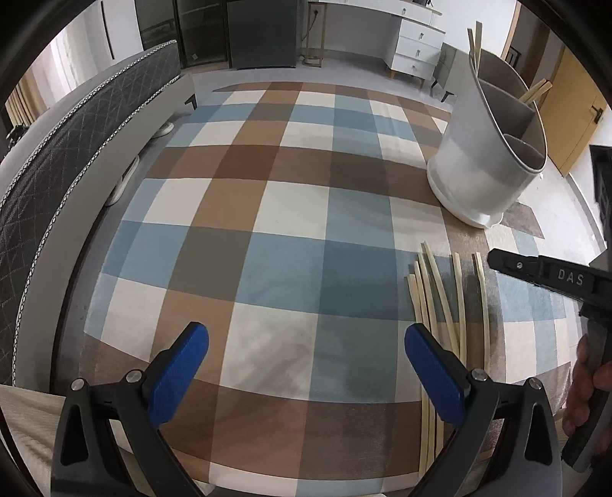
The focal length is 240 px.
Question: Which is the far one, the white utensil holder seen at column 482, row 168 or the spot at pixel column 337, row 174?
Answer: The spot at pixel column 337, row 174

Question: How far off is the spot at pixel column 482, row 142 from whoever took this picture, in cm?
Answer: Around 14.0 centimeters

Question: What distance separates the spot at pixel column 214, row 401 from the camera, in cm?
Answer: Around 13.7 centimeters

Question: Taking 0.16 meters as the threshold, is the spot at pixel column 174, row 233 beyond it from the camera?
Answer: Yes

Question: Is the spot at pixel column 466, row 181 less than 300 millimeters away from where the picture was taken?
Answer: Yes

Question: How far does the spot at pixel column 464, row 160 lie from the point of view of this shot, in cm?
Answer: Around 17.0 centimeters

